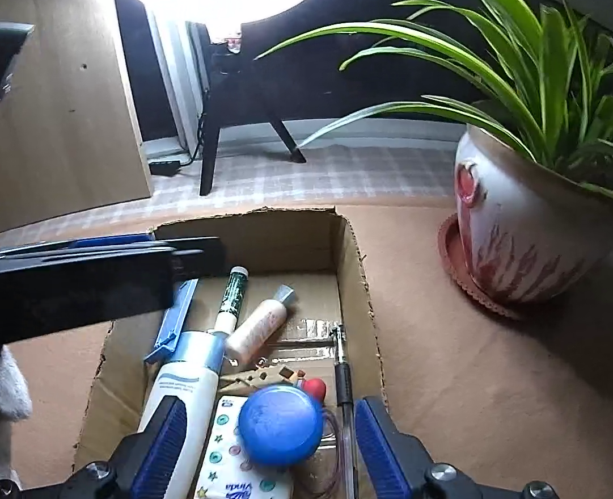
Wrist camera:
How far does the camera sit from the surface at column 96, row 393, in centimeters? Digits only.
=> 17.3
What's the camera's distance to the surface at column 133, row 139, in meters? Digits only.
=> 0.401
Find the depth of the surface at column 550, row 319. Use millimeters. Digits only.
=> 273
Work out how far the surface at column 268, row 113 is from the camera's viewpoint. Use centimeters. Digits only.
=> 44.1
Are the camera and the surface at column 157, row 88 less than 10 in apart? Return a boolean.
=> False
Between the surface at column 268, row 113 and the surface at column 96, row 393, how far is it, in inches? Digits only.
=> 15.2
